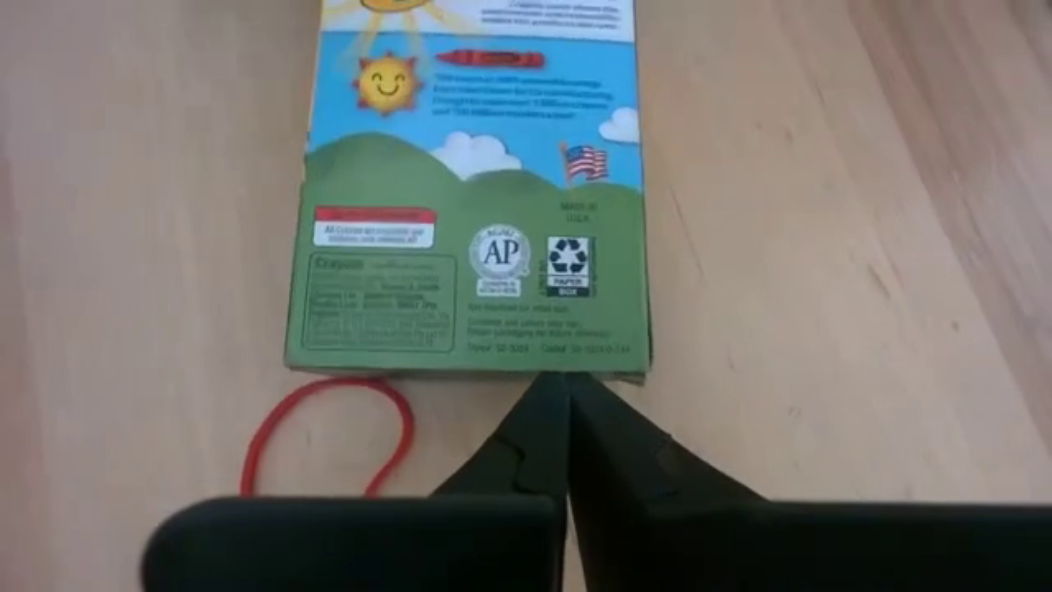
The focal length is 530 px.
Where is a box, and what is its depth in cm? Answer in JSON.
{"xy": [469, 268], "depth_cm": 10.8}
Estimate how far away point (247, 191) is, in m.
0.140
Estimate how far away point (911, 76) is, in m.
0.153
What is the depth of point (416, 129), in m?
0.113
